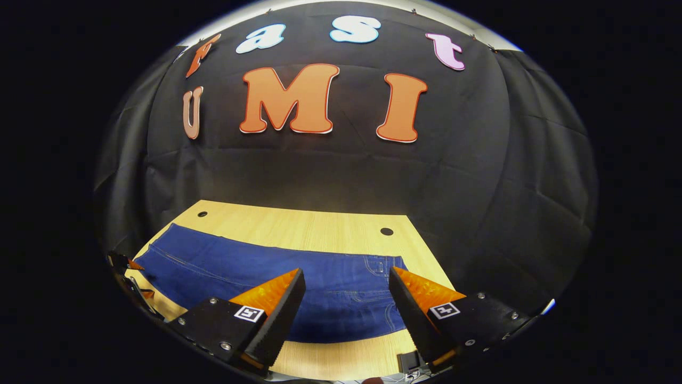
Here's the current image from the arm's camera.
In the actual world, the table at (298,221) is how far from the jeans at (266,272) (centimetres)? -> 28.3 centimeters
So how far is the spot at (234,272) from the cloth wall at (341,170) (centimetres)? -> 50.1 centimeters
Please report the distance between the lens and the spot at (452,166). [centimetres] -> 57.2 centimeters
I want to know how far the table at (298,221) is from the camera. [centimetres] -> 62.4 centimeters
Is the jeans at (266,272) nearer the camera than the cloth wall at (341,170), or is it the reverse? -> the jeans
Does the spot at (451,273) appear closer to the camera than the spot at (265,126) in this picture? Yes or no? -> no
Could you estimate how far the spot at (234,272) is from the camera (centimetres)? -> 33.6 centimeters
Please estimate how far the spot at (349,239) lies from the spot at (451,273). [centimetres] -> 67.8 centimeters
